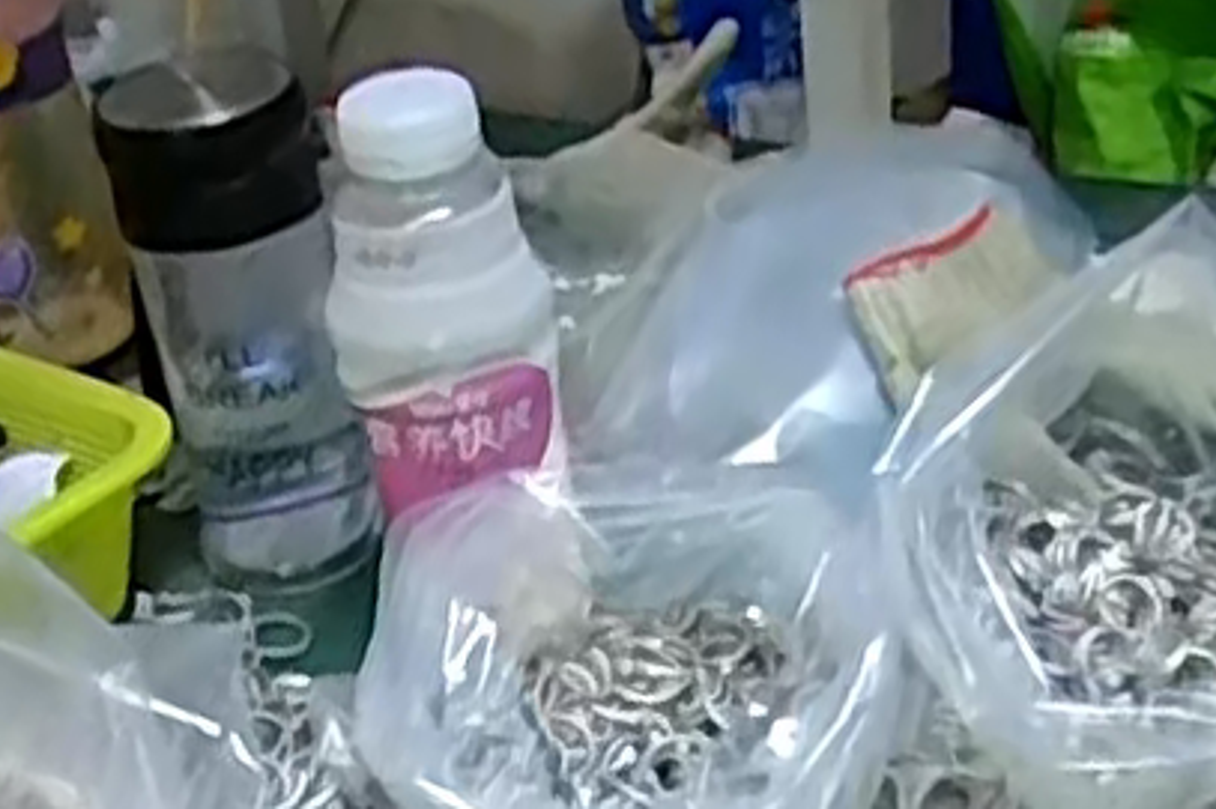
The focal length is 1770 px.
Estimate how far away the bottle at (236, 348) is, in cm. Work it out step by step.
Edge pixels: (184, 54), (325, 583)
Actual size ≈ 19.1 cm
Size in pixels = √((325 - 184)² + (583 - 54)²) = 547 px
Depth = focal length × actual size / size in pixels = 1770 × 19.1 / 547 = 61.8 cm
